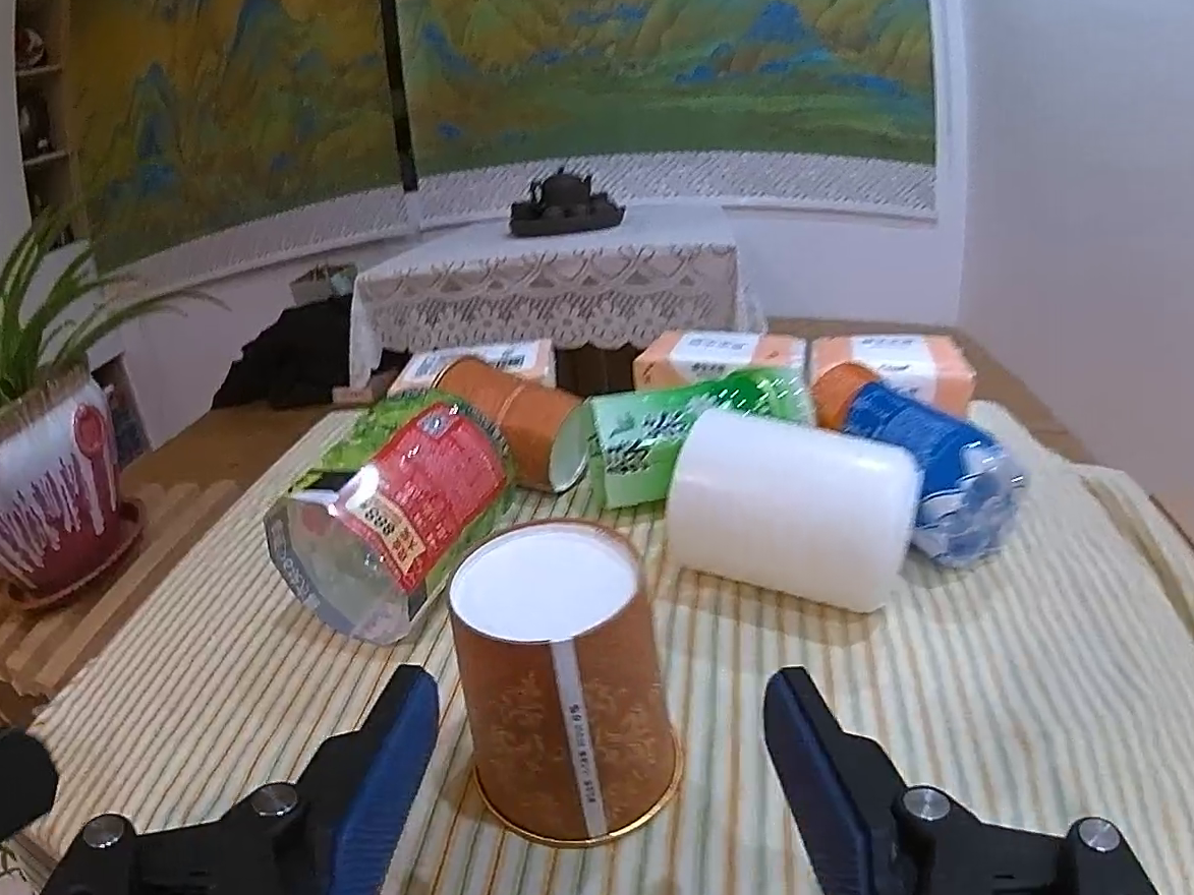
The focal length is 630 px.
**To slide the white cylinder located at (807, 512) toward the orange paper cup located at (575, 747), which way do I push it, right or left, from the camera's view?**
left

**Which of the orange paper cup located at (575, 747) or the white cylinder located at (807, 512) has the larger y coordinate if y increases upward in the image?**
the white cylinder

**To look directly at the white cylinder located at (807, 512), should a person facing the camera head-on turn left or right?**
left

